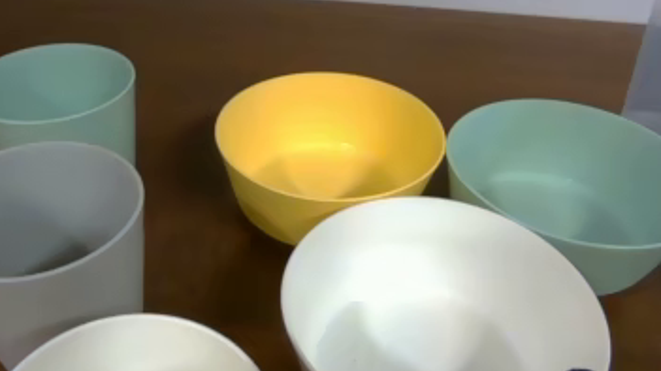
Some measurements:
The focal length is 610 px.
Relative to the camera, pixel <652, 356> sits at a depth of 28 centimetres.
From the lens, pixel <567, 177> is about 37 centimetres away.
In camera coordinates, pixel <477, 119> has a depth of 34 centimetres.
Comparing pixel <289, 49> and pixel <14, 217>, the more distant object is pixel <289, 49>.
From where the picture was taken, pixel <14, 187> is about 23 centimetres away.
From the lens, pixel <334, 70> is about 47 centimetres away.
